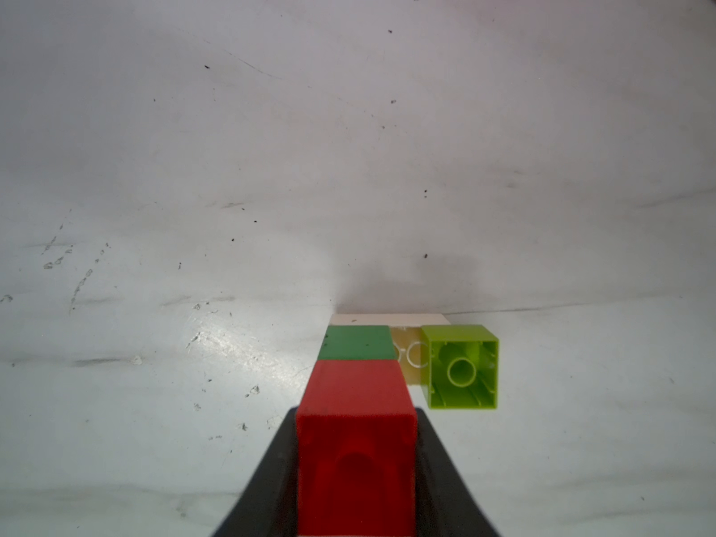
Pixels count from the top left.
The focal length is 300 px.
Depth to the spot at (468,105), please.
0.165 m
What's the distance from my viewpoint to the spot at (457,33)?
0.161 m
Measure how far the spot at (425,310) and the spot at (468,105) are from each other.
0.111 m
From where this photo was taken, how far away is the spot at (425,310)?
0.179 m
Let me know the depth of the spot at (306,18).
0.160 m
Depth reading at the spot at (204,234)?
0.175 m
